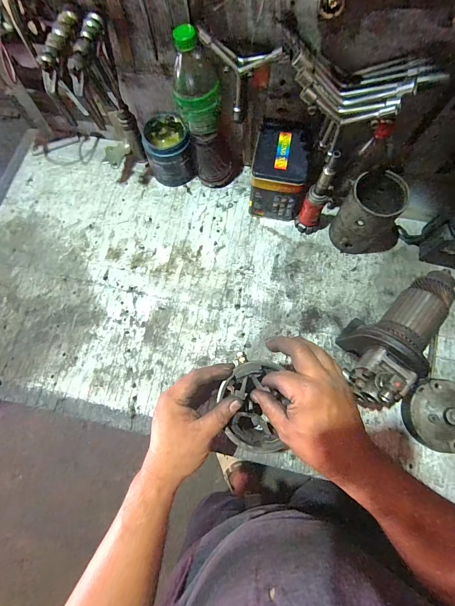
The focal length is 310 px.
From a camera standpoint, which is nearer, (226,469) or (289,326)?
(289,326)

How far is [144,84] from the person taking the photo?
55.0 cm

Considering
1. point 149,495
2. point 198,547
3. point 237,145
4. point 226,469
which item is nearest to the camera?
point 149,495

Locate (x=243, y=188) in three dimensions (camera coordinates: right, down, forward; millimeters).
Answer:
(34, -248, 658)

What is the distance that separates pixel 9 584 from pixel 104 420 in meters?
1.203

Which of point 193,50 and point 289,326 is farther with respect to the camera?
point 289,326

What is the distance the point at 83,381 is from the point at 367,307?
53.8 cm

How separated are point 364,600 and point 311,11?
24.73 inches

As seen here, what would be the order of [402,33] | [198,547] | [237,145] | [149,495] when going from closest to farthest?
[149,495] → [402,33] → [198,547] → [237,145]

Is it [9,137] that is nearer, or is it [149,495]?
[149,495]

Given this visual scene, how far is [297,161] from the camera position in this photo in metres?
0.525

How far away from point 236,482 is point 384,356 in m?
1.028

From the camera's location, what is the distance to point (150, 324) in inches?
22.45

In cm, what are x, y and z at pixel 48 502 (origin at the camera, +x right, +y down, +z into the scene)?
(-72.0, 80.1, 122.9)

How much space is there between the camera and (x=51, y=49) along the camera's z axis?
42.7 cm

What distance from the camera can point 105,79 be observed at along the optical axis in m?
0.494

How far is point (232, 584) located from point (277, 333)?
35.4 centimetres

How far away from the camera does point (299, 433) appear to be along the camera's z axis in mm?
316

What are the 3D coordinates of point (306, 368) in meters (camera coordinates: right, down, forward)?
(0.088, 0.073, 0.342)

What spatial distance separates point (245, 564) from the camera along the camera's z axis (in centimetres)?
32.4

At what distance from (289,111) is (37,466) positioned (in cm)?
155.7

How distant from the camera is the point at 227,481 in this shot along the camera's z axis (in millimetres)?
1221

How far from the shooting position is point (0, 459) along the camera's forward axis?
1321 mm
